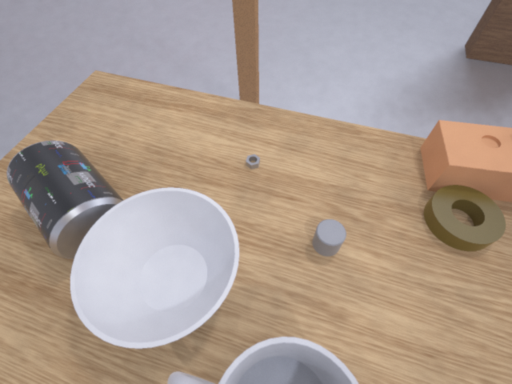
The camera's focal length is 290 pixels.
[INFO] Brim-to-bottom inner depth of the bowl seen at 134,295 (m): 0.054
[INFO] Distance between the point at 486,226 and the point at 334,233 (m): 0.156
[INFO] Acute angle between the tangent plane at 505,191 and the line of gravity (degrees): 0
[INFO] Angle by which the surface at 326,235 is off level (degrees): 0
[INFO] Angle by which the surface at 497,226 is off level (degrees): 0
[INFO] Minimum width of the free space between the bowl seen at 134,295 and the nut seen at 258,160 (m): 0.097
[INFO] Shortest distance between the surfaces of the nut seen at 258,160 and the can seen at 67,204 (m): 0.142
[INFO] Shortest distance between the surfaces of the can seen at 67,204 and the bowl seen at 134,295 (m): 0.004
